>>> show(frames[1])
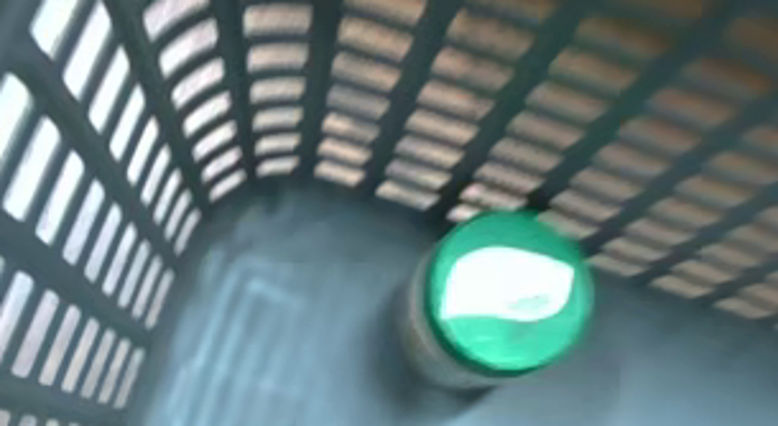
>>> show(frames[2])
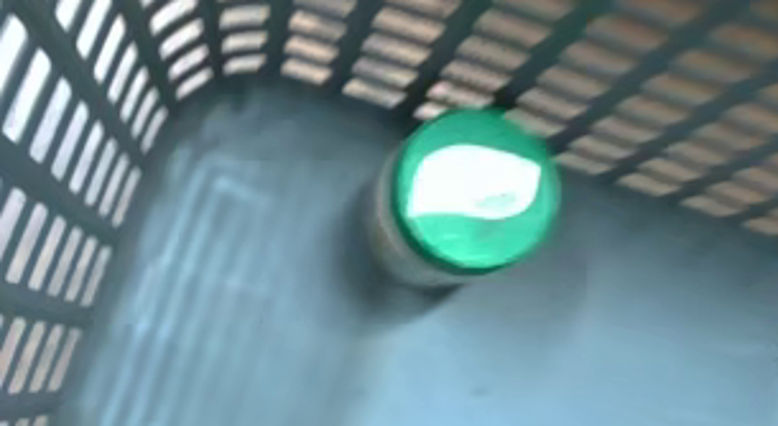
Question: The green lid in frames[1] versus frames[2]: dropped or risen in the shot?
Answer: dropped

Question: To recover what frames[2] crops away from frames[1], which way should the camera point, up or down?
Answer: up

